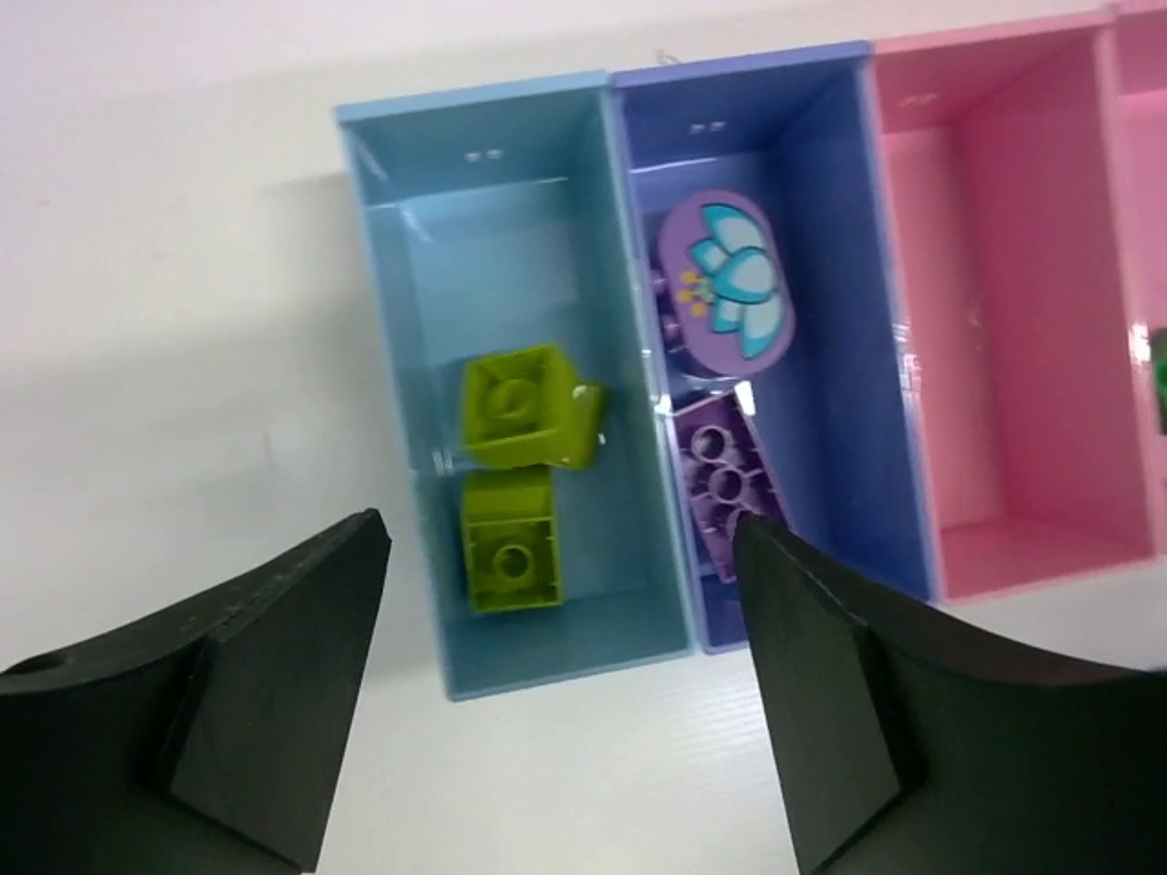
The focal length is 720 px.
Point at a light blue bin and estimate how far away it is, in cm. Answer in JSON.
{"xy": [500, 247], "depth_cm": 26.3}
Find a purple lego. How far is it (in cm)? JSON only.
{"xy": [719, 283], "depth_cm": 23.8}
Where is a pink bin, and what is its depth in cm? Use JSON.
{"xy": [998, 117], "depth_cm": 25.0}
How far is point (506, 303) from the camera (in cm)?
26.5
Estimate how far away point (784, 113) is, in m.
0.233
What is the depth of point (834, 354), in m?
0.249
